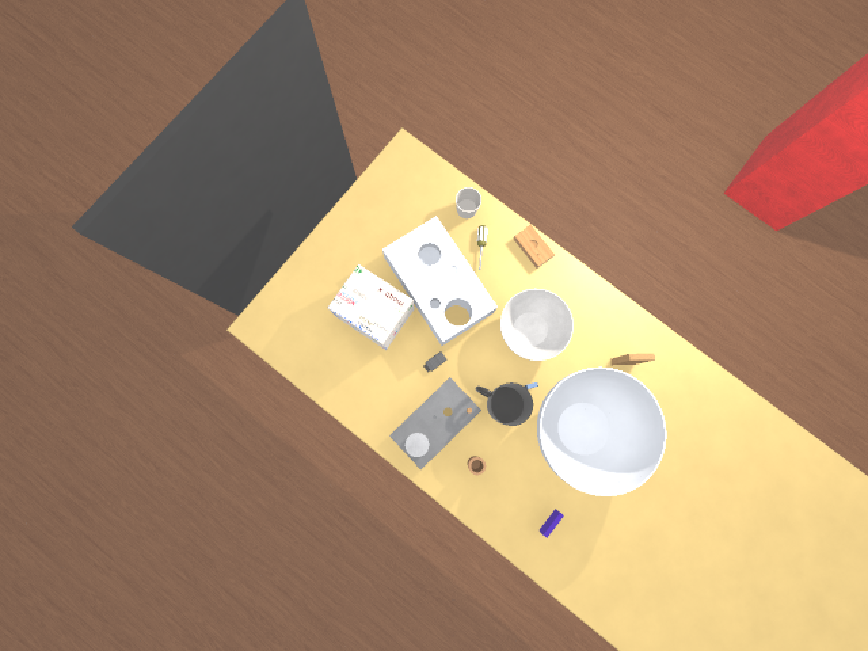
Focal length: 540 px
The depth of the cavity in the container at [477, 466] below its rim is 2 in.
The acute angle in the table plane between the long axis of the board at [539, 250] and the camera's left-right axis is 53 degrees.
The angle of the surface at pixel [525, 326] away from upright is 90 degrees.
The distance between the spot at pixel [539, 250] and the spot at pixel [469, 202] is 7 in.
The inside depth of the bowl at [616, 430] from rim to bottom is 5 in.
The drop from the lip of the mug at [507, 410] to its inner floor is 3 in.
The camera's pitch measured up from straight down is 9 degrees.
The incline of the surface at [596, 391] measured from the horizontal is 47 degrees.
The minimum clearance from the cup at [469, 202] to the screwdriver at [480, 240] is 1 in.
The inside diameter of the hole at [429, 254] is 2 in.
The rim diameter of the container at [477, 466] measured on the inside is 1 in.
